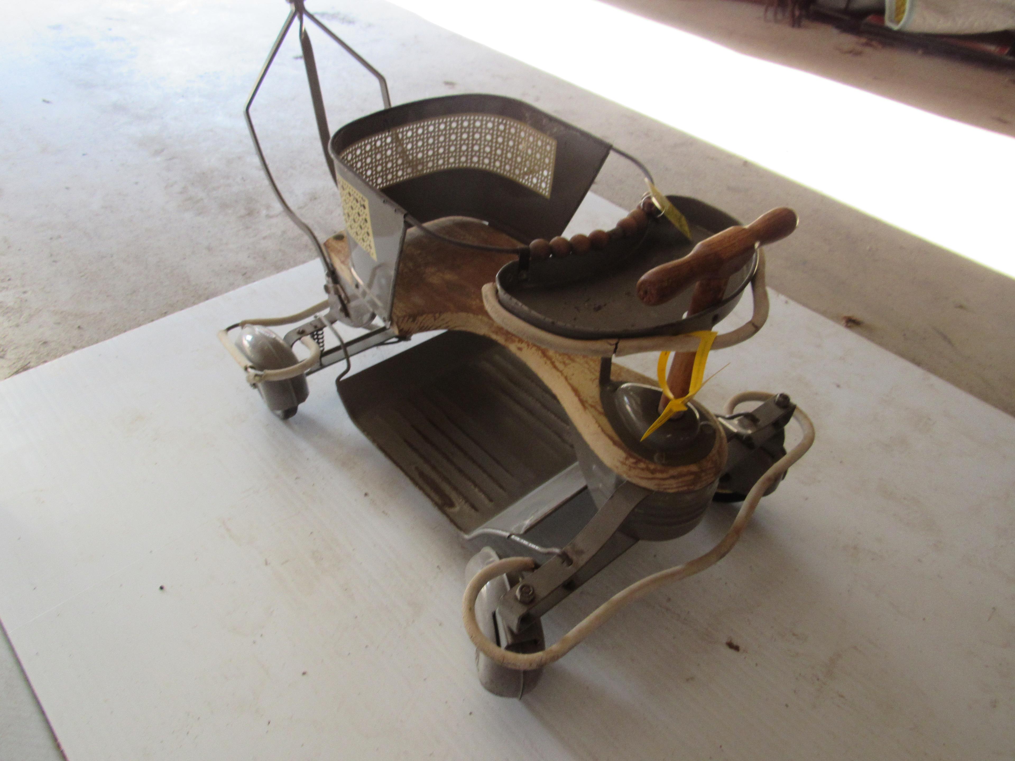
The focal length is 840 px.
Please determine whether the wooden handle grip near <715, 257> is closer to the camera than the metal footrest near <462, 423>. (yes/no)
yes
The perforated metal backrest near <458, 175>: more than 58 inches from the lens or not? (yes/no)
no
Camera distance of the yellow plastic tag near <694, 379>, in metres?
about 0.657 metres
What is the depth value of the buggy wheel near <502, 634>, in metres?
about 0.751 metres
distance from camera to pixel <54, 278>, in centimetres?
about 127.9 centimetres
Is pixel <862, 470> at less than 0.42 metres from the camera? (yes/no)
no
